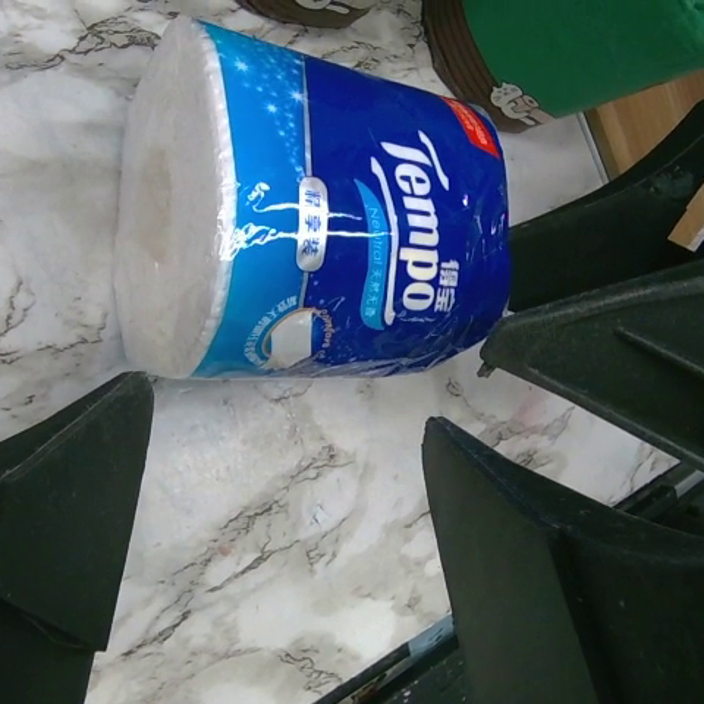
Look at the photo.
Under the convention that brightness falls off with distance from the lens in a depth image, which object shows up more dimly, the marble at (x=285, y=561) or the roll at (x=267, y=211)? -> the marble
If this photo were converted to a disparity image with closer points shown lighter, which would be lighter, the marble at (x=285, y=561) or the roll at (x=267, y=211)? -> the roll
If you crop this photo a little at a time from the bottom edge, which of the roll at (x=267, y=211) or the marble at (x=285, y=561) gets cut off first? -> the marble
